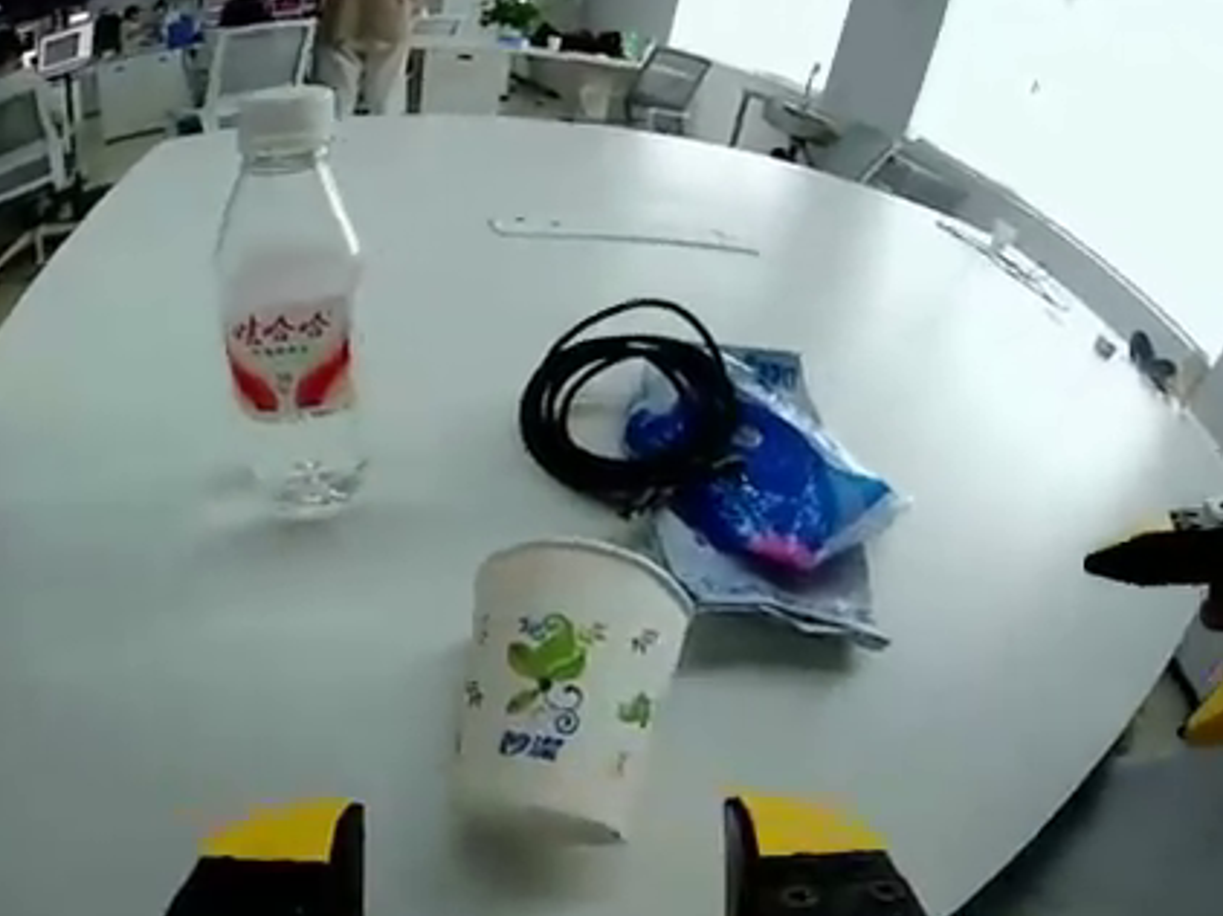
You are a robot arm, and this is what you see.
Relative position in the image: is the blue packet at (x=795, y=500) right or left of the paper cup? right
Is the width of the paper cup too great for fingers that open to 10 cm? no
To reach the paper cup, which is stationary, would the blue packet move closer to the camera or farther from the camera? closer
